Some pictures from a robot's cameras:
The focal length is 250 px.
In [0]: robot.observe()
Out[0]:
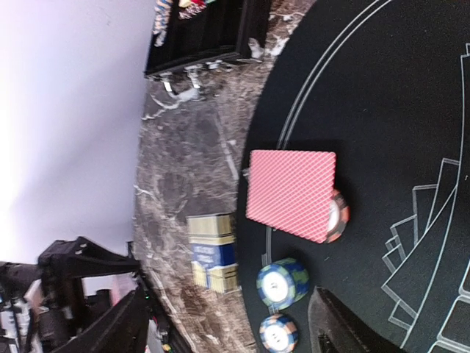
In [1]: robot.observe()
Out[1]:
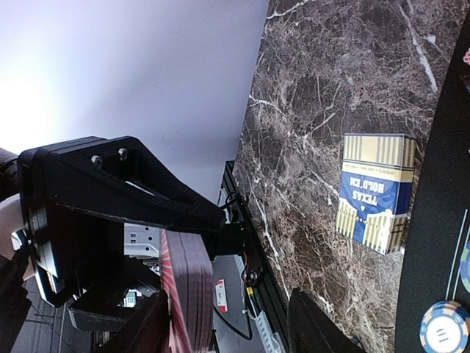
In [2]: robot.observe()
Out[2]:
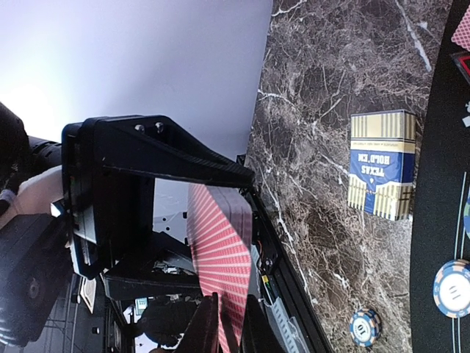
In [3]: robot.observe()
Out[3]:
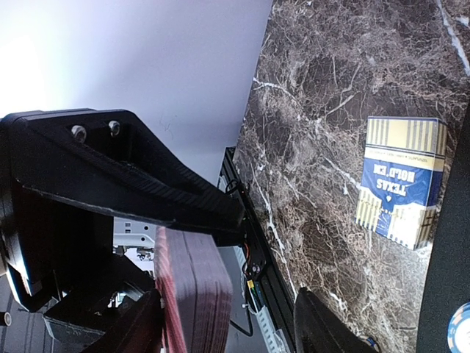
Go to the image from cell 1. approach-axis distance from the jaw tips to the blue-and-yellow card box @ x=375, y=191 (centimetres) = 9
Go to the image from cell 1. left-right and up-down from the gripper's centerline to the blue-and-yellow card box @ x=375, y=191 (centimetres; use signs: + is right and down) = (11, 0)
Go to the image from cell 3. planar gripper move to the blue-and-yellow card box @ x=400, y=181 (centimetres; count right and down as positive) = (12, -2)
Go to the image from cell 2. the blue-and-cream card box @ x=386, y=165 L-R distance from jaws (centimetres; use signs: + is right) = 13
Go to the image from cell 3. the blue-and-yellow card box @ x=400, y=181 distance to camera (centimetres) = 15
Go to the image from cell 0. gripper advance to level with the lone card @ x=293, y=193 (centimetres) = 10
